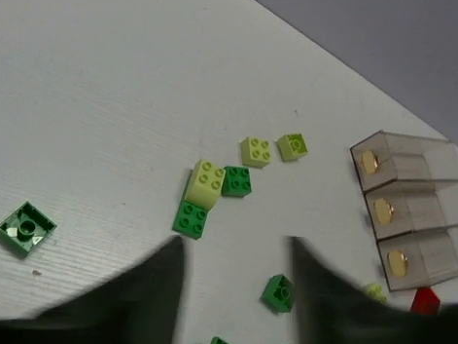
Starting from the centre of the picture, which direction leads away from the green brick at (27,227), left or right?
Answer:
Right
Scanning the photo from top to bottom, which of the green brick at (27,227) or the dark green lego at (278,297) would you reach first?
Answer:
The green brick
If the green brick at (27,227) were moved to the opposite side of the gripper, would it then be to the left of the gripper from the camera's view?
Answer:
No
If the screen darkens row by row starting at the bottom, which of the green brick at (27,227) or the dark green lego at (278,297) goes dark first?
Answer:
The dark green lego
